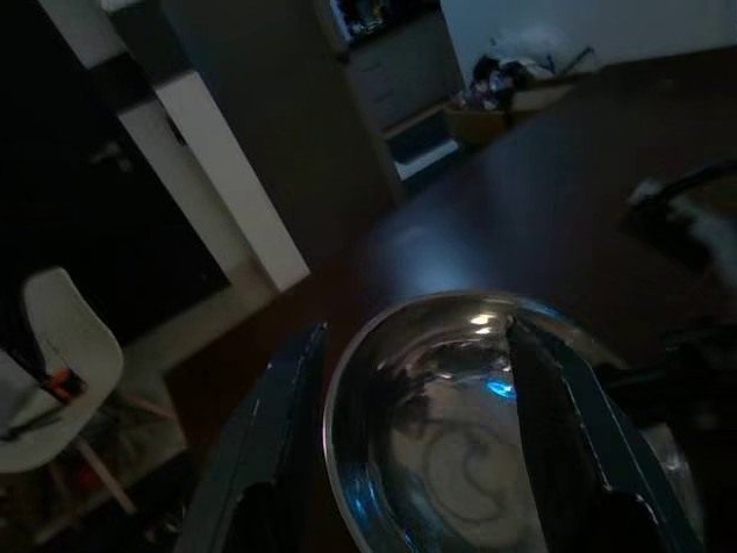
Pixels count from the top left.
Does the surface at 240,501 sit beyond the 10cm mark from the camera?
nope
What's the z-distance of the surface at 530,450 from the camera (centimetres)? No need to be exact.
9cm
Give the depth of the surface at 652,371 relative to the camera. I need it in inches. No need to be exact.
9in
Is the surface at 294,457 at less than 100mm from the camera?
yep
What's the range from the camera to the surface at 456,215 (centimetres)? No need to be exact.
62cm
